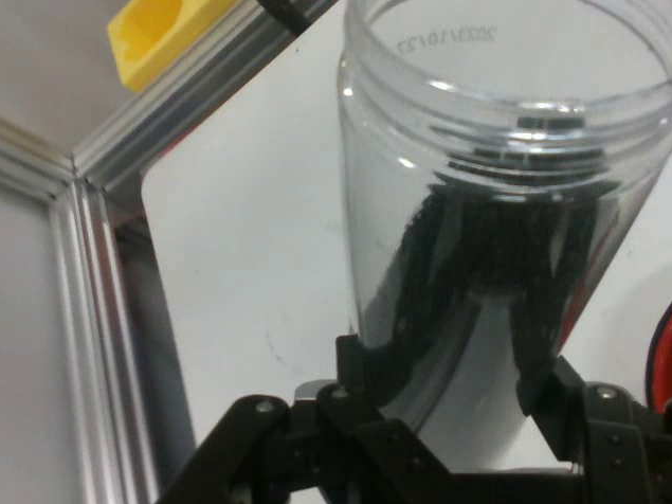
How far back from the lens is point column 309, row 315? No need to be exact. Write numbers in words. twenty-two inches
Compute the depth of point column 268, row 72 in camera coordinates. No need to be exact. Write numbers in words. twenty-seven inches
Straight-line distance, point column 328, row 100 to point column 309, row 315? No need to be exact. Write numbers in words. nine inches
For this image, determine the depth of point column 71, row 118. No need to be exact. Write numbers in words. forty-three inches
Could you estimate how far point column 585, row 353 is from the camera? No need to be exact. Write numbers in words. seventeen inches
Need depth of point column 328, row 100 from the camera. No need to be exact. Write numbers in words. twenty-five inches
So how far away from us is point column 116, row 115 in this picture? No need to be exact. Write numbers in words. thirty-six inches
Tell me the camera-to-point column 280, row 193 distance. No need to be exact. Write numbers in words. twenty-five inches
